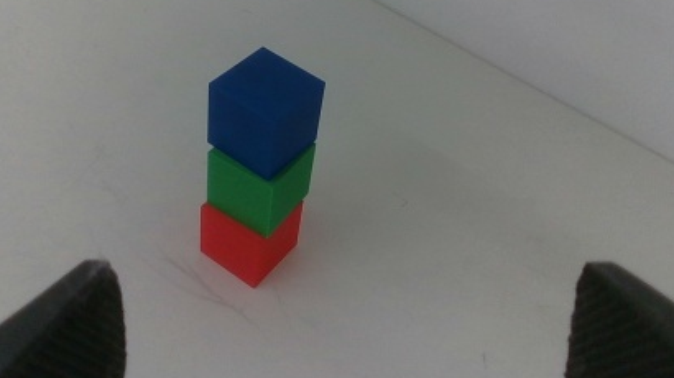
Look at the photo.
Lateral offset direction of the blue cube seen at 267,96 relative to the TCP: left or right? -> Confirmed: left.
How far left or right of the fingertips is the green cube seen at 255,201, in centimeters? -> Just about 4.0 centimeters to the left.
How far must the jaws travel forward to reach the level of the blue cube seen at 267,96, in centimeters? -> 29.5 centimeters along the approach axis.
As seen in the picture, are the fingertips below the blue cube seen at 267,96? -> Yes.
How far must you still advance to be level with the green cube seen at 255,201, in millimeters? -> 303 millimeters ahead.
